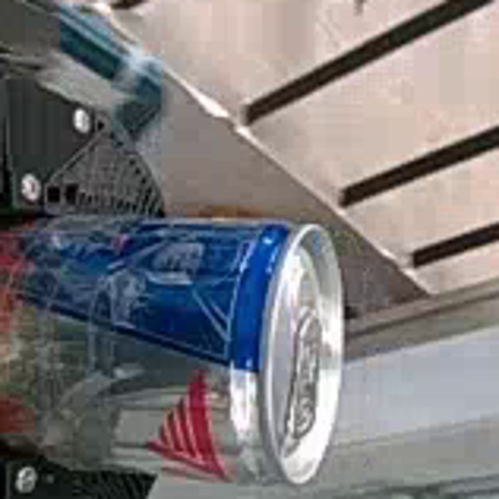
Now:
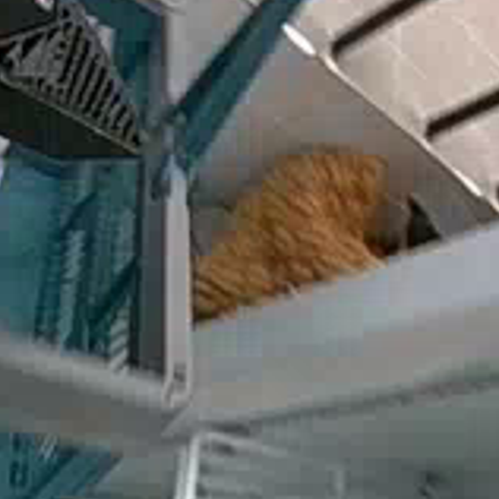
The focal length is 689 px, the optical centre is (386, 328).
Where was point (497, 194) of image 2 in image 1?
[412, 262]
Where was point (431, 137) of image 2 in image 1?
[346, 205]
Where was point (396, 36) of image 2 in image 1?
[313, 103]
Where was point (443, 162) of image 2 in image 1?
[358, 230]
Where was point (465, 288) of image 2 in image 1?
hidden
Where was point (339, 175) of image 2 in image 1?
hidden
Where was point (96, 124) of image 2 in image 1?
moved
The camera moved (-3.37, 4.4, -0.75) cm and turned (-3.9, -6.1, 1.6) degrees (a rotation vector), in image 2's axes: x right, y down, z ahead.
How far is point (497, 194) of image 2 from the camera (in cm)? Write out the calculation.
Same point in image 1: (412, 262)
Lens distortion: small
Without the rotation = (412, 262) rotated by (3.9, 6.1, -1.6) degrees = (484, 212)
Disparity in y = 212 − 194 = 18 px
Pixels from centre = 212 − 328 = -116 px
Depth = (focal length × move down − pixels from centre × move ahead) / disparity = (689 × 4.4 − (-116) × (-0.75)) / 18 = (3031.6 − 87) / 18 = 2944.6 / 18 = 163.6 cm
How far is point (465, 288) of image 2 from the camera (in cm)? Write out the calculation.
Same point in image 1: hidden, so can't triangulate
Depth by eye ≈ 32.8 cm
